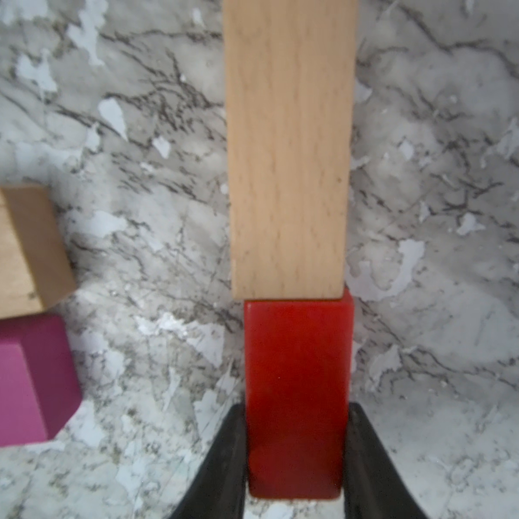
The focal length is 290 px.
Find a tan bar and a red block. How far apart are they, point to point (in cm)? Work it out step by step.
Tan bar: at (291, 148), depth ~ 6.8 cm
Red block: at (298, 386), depth ~ 8.0 cm
Gap across the image ~ 5.7 cm
Depth gap = 8.0 - 6.8 = 1.2 cm
Straight-line distance = sqrt(gap across the image**2 + depth gap**2) = sqrt(5.7**2 + 1.2**2) = 5.8 cm
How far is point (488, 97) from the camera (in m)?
0.082
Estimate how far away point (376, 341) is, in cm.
9.6
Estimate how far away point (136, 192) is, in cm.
8.1
